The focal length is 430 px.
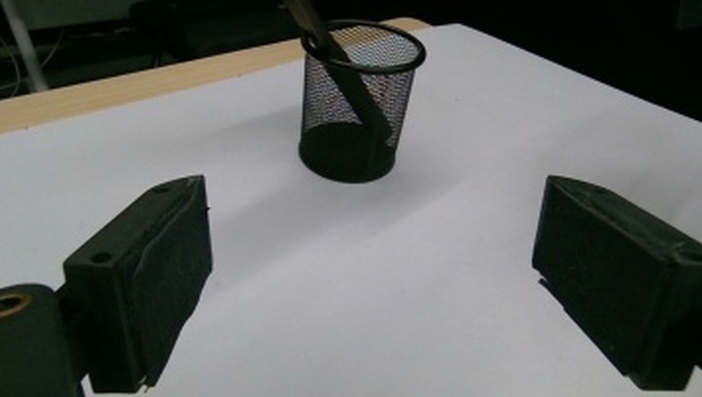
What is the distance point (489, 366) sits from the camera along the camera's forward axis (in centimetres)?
23.7

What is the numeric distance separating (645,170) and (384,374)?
346mm

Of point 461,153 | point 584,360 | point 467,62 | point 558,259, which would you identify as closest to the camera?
point 558,259

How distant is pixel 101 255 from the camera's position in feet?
0.228

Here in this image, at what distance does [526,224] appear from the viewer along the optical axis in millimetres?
331

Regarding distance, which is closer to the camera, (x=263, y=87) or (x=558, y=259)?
(x=558, y=259)

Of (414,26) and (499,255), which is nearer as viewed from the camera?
(499,255)

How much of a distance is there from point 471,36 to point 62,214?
57.5 centimetres

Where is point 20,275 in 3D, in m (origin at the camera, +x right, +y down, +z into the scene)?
(-0.191, 0.045, 0.243)

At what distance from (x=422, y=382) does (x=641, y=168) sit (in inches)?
13.08

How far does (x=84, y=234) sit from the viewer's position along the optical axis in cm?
27.1

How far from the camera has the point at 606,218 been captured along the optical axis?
0.084m

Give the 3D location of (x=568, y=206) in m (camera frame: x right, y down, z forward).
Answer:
(0.047, 0.002, 0.093)

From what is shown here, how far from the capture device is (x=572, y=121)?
471 millimetres

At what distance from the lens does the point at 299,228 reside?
0.984ft

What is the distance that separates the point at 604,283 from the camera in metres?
0.083

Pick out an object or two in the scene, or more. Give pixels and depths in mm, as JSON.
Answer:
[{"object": "cup", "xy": [362, 101], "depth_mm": 296}]

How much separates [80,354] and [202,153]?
11.83 inches
